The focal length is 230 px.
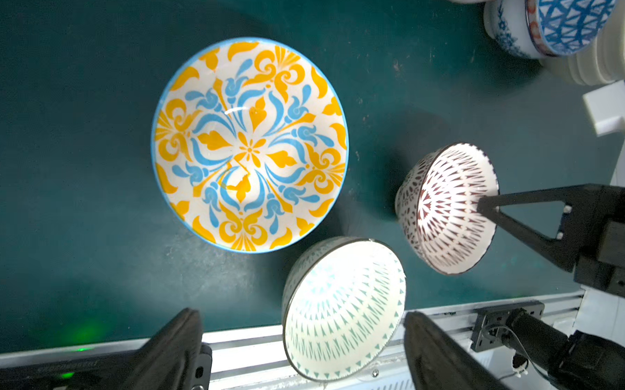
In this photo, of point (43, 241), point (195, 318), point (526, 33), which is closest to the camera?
point (195, 318)

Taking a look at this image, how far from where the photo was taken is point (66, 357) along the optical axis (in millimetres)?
162

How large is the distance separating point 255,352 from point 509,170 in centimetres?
39.8

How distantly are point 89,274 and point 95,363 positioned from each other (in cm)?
6.4

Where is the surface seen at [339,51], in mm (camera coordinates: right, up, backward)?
(23, 118, -205)

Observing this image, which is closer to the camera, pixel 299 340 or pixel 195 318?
pixel 195 318

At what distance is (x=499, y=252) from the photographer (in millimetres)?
376

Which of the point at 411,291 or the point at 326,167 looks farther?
the point at 411,291

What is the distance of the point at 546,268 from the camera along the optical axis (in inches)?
17.80

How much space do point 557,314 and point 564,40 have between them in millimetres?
545

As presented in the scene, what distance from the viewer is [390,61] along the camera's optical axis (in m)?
0.228

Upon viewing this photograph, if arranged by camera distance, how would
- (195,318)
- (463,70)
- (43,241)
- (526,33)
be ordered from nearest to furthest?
(195,318)
(43,241)
(526,33)
(463,70)

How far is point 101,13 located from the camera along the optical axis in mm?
136

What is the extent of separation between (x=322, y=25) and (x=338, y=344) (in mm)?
263

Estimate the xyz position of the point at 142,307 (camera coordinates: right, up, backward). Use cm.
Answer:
(-13.2, -8.2, -17.7)

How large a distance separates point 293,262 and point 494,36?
1.017ft

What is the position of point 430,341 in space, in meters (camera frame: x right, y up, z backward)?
(0.039, -0.045, -0.079)

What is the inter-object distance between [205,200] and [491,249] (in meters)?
0.408

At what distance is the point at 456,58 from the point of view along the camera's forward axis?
26.3cm

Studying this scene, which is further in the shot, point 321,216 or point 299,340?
point 299,340

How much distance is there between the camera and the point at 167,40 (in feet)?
0.500

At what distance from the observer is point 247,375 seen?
0.229m

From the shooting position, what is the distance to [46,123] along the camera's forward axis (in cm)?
13.5
